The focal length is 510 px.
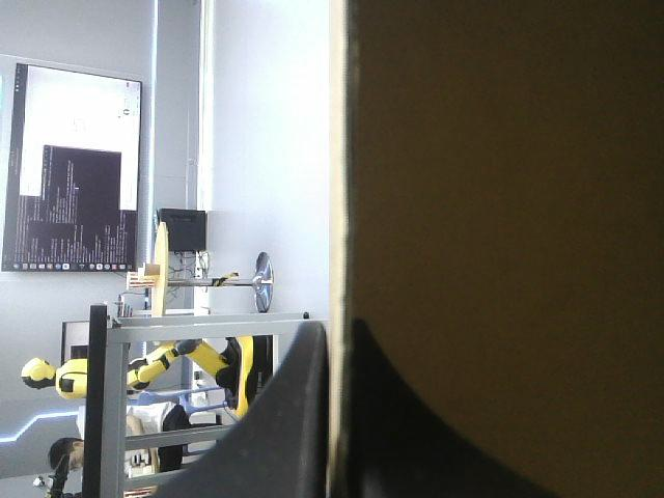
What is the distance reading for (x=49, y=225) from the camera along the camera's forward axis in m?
5.70

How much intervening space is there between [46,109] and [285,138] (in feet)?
12.25

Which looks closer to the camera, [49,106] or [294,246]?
[294,246]

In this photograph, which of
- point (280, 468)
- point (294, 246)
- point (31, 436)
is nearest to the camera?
point (280, 468)

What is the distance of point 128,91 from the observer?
624.0 centimetres

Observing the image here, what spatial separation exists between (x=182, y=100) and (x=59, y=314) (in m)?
2.87

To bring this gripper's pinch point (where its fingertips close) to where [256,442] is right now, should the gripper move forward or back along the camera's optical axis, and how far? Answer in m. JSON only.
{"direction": "back", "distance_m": 0.049}

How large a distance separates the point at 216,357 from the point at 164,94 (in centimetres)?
391.0

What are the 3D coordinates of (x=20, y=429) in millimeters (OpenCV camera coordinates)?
(-3057, 2043, 5147)

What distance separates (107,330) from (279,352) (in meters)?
1.86

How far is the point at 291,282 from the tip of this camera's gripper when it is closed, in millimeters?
3291

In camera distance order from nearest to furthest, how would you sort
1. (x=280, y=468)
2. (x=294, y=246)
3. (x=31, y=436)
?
(x=280, y=468) → (x=294, y=246) → (x=31, y=436)

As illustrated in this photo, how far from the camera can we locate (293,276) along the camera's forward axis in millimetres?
3347

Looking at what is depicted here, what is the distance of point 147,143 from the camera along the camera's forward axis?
619.6 cm

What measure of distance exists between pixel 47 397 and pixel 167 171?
2.73 metres

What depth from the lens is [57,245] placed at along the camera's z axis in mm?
5704

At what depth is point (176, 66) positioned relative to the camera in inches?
252.89

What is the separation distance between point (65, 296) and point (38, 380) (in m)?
2.37

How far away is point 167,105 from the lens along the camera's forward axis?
6319 mm

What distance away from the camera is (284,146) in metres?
3.61

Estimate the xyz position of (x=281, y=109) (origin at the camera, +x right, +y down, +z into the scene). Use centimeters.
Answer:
(-33.6, -82.8, 371.3)

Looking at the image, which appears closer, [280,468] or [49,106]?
[280,468]

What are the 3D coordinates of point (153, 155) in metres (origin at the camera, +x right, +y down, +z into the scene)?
(-2.091, -0.821, 6.154)

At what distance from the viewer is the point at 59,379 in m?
3.34

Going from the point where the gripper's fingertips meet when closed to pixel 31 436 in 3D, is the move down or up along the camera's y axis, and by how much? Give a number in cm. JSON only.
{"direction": "down", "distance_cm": 208.2}

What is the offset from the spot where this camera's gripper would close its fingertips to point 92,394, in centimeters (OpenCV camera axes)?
(-71.9, 49.2, 146.2)
